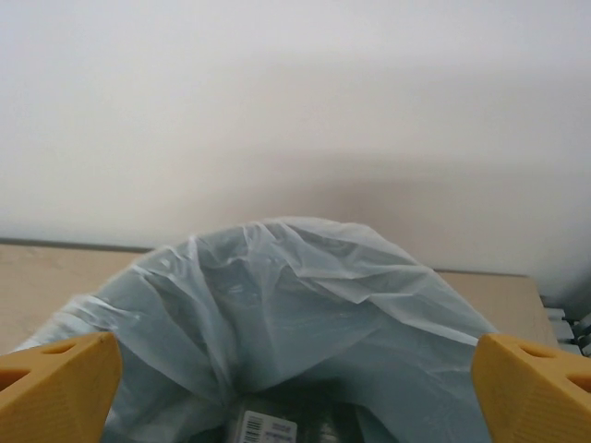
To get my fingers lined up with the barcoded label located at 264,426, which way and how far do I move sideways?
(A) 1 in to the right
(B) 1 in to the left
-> B
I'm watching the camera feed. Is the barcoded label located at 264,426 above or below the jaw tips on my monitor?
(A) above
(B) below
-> B
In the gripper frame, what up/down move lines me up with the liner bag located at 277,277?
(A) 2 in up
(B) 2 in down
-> B
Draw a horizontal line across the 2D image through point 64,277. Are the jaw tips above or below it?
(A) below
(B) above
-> A
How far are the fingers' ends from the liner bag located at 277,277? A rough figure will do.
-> 5 in
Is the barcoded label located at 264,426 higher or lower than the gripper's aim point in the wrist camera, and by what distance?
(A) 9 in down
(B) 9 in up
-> A
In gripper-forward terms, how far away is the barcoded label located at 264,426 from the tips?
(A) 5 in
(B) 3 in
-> A
